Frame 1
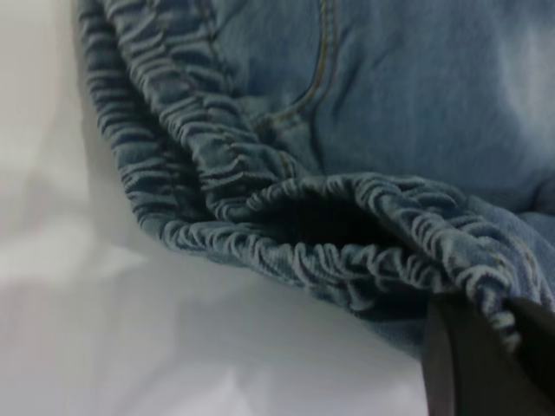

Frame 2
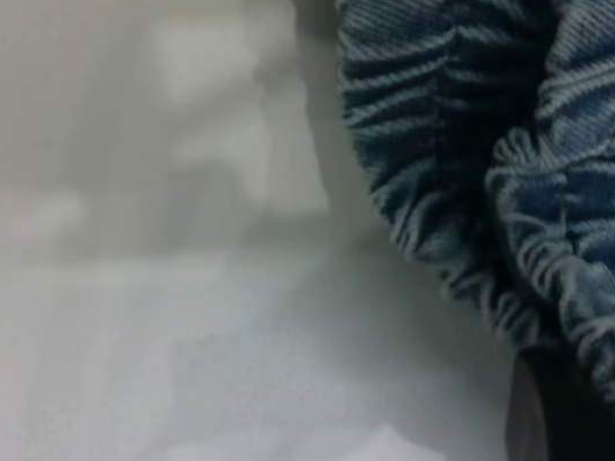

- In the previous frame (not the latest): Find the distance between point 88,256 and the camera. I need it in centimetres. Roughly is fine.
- Somewhere near 21 centimetres.
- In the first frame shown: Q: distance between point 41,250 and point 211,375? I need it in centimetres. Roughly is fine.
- Around 9 centimetres, point to point.
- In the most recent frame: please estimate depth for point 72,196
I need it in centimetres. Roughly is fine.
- It's about 15 centimetres away.
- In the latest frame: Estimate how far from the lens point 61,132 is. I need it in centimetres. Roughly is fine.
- That's 14 centimetres.
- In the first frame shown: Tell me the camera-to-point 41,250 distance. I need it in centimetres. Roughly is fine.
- That's 20 centimetres.
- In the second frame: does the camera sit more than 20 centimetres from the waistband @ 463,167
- no
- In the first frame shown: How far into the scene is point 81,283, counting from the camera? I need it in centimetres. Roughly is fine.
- About 21 centimetres from the camera.
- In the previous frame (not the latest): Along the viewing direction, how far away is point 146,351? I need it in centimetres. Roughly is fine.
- I'd estimate 22 centimetres.
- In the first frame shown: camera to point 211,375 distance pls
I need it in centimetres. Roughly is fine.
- Around 23 centimetres.
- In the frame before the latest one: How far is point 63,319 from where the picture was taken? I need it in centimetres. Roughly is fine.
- It's about 20 centimetres away.
